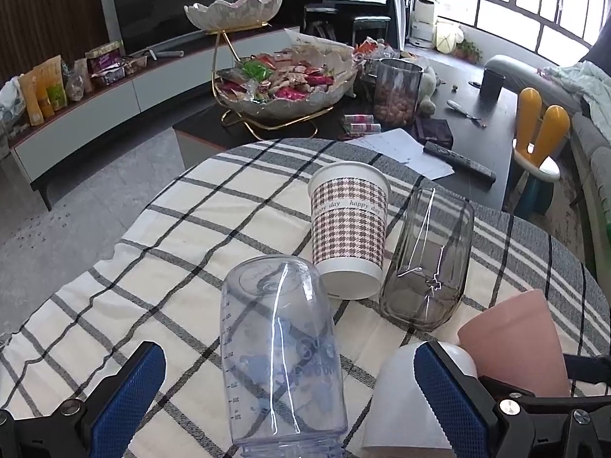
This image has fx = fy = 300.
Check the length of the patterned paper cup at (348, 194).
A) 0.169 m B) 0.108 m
B

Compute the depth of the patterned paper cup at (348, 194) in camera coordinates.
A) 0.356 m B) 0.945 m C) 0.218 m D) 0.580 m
C

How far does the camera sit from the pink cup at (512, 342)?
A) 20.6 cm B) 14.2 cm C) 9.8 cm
B

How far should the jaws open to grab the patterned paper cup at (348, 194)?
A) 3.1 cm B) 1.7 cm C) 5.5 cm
C

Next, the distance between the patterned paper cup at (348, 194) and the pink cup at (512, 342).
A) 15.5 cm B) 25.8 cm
A

